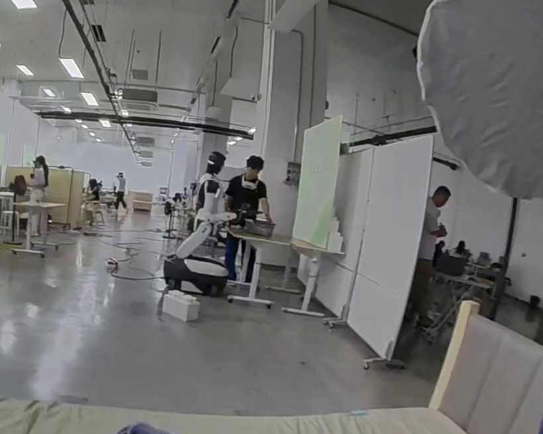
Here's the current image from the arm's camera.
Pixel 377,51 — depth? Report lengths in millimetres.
Roughly 7205 mm
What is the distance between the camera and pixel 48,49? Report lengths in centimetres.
Roughly 609.7 cm
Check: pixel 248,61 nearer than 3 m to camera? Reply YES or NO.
NO
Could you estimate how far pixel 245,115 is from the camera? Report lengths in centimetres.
Roughly 762.9 cm
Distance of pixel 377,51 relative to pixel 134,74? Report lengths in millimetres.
Roughly 4996 mm
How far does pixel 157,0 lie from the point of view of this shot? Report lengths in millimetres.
Roughly 6181 mm
